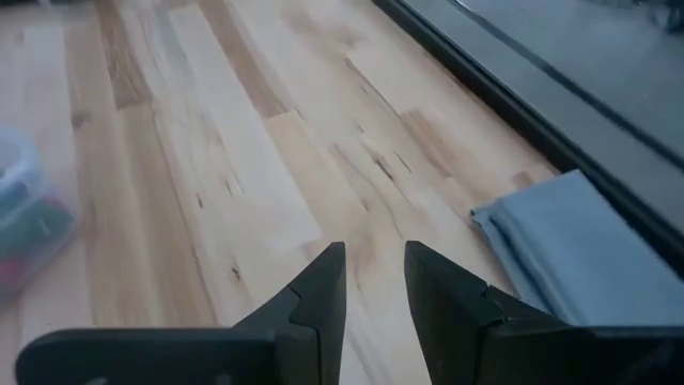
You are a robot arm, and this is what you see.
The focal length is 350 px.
Input: does the spot at [367, 30] sit further than 80 centimetres away from the lens
Output: No
Input: Of the two, the spot at [407, 179] and the spot at [617, 292], which is closest to the camera?
Output: The spot at [617, 292]
Input: Estimate the camera's range to the spot at [269, 148].
Output: ~33.8 centimetres
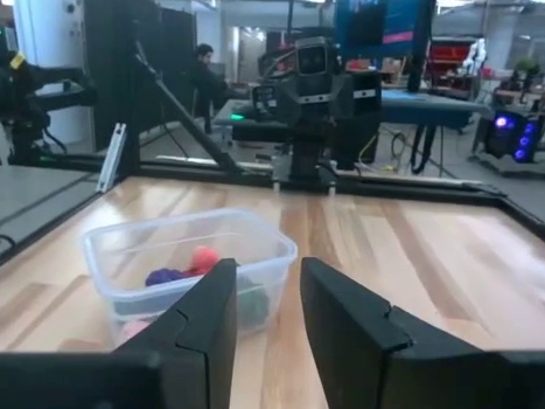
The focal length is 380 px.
Input: does the spot at [280, 313] sit further than 60 centimetres away from the lens
Output: No
Input: Of the two, the spot at [497, 196] and the spot at [502, 268], which is closest to the camera?
Output: The spot at [502, 268]
Input: Estimate the camera's range to the spot at [155, 116].
Output: ~75.0 centimetres
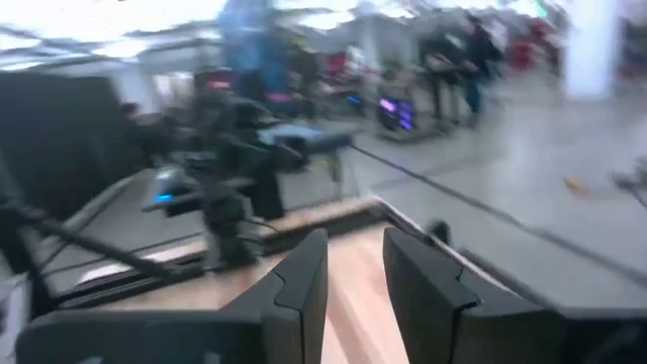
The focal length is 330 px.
Input: does the spot at [446, 103] sit further than 300 centimetres away from the lens
Output: Yes
Input: Of the two, the spot at [620, 299] and the spot at [162, 17], which is closest to the camera?
Output: The spot at [620, 299]
Input: Estimate the camera's range to the spot at [463, 145].
Output: ~431.0 centimetres
